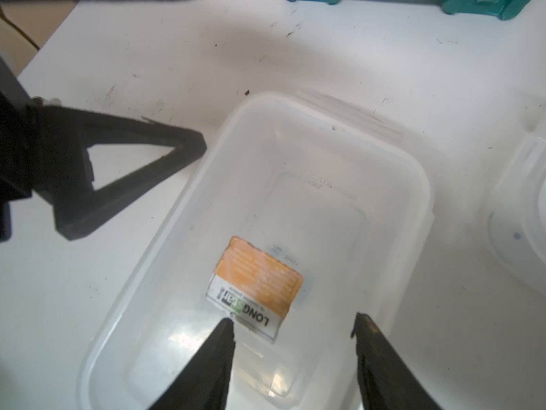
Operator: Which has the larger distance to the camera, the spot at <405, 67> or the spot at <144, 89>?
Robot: The spot at <144, 89>
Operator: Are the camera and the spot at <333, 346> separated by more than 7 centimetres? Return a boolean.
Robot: True
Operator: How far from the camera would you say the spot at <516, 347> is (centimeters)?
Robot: Roughly 14.4 centimetres
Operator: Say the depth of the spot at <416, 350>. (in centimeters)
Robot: Roughly 15.6 centimetres
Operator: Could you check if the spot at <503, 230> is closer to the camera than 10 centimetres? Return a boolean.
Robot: False
